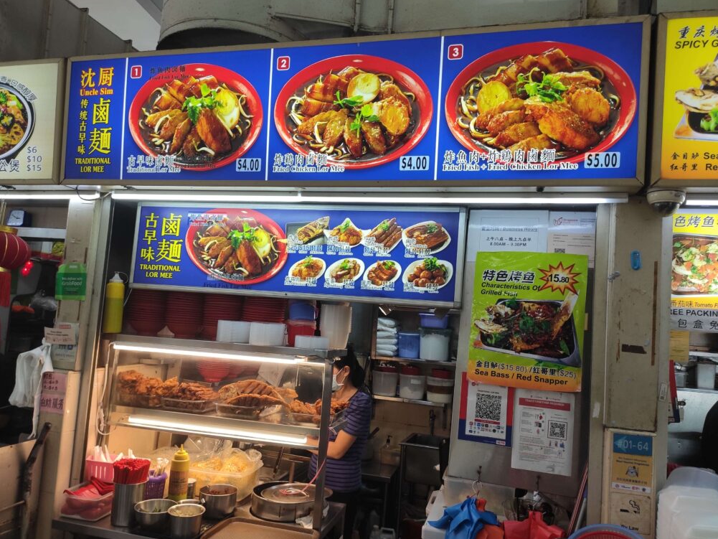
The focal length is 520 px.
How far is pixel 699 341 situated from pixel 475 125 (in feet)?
13.3

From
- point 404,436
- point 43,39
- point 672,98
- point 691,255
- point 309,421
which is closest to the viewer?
point 672,98

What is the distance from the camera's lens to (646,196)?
2.92 metres

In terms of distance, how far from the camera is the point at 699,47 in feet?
9.06

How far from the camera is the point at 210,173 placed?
3.57 m

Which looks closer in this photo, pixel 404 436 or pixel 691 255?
pixel 691 255

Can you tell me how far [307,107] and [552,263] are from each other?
1.88m

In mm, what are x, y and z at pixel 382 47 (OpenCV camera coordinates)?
(149, -1402, 3299)

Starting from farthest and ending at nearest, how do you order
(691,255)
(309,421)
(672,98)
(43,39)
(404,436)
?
1. (404,436)
2. (43,39)
3. (691,255)
4. (309,421)
5. (672,98)

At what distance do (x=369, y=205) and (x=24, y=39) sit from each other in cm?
416

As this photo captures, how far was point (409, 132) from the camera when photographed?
10.7 ft

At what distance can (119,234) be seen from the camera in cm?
411

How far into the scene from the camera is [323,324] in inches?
149

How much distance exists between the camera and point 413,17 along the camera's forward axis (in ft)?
13.7

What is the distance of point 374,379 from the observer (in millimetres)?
6473

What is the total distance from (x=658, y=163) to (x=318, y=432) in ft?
8.32

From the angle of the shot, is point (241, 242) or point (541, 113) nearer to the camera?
point (541, 113)

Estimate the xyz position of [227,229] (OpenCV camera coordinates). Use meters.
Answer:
(-1.00, -0.30, 3.94)

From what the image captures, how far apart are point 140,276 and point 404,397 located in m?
3.57

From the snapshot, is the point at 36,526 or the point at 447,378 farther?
the point at 447,378

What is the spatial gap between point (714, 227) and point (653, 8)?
178 cm

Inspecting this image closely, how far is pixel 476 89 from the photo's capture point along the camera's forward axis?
3131 millimetres

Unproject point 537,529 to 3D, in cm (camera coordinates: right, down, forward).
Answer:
(98, 142, 285)
